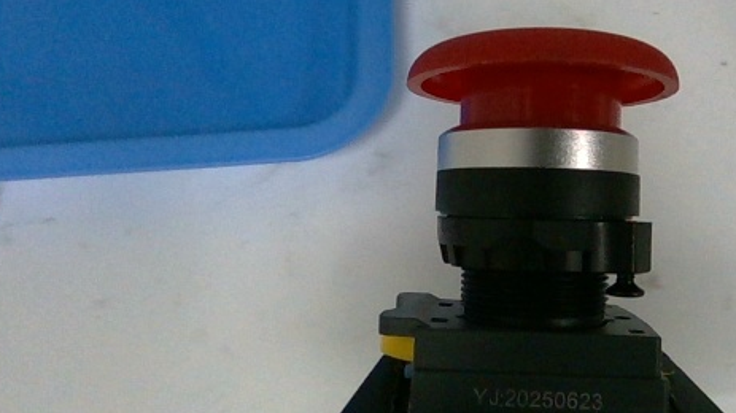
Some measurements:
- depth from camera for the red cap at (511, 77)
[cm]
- The camera is 8.2 centimeters from the red cap at (511, 77).
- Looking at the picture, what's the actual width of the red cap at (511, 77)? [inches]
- About 0.5 inches across.
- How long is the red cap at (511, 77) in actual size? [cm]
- 3.5 centimeters or so.
